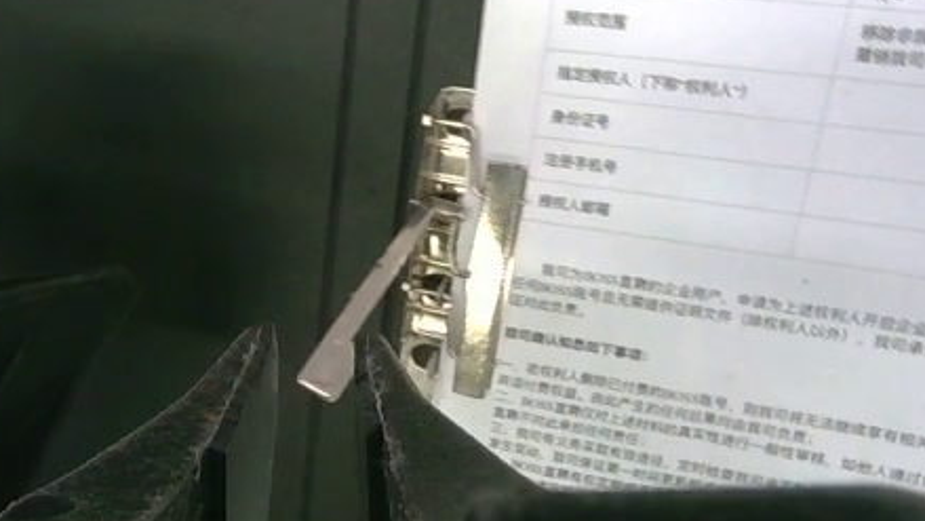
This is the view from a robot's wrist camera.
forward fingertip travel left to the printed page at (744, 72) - 8.2 cm
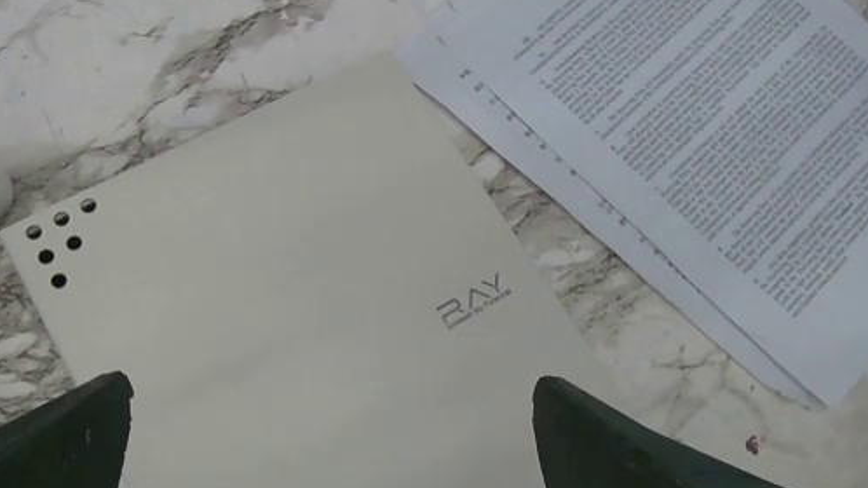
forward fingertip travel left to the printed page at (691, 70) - 28.5 cm
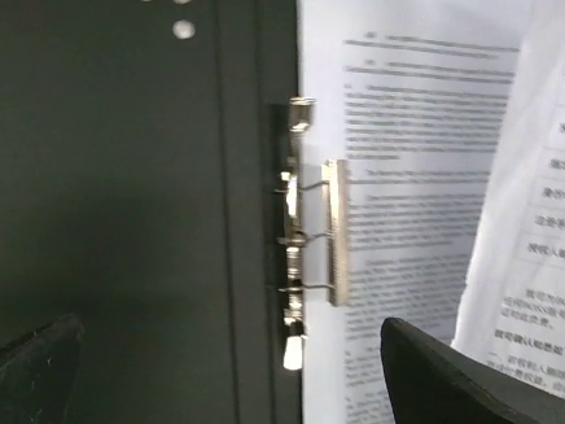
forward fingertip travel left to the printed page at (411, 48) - 17.6 cm
